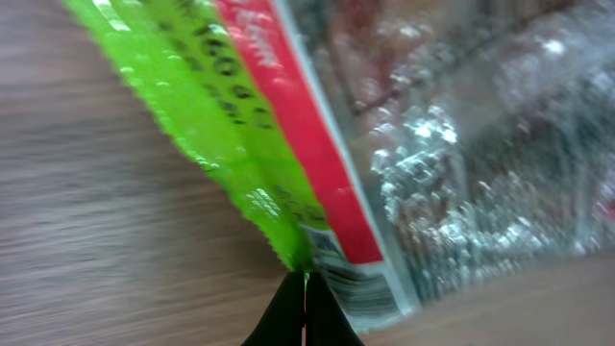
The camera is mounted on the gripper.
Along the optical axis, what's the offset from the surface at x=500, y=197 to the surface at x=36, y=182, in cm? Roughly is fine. -3
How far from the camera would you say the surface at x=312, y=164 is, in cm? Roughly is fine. 8
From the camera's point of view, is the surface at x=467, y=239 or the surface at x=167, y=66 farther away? surface at x=467, y=239
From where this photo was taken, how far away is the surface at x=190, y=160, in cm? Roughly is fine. 8
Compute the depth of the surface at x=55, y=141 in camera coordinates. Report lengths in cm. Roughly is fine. 7
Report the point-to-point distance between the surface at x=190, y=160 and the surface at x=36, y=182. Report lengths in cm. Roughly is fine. 3
